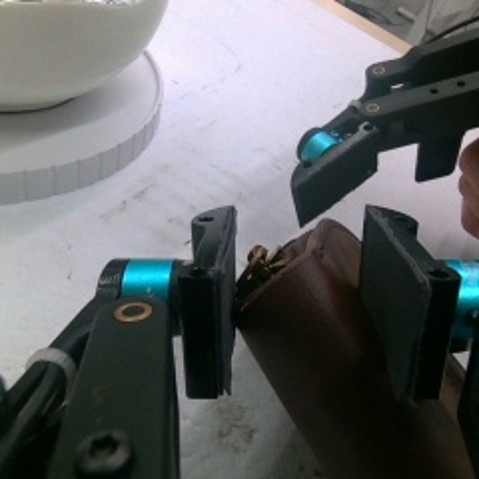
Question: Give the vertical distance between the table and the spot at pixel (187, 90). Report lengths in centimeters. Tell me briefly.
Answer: Its height is 0.0 centimetres.

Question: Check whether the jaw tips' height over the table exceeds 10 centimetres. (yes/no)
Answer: no

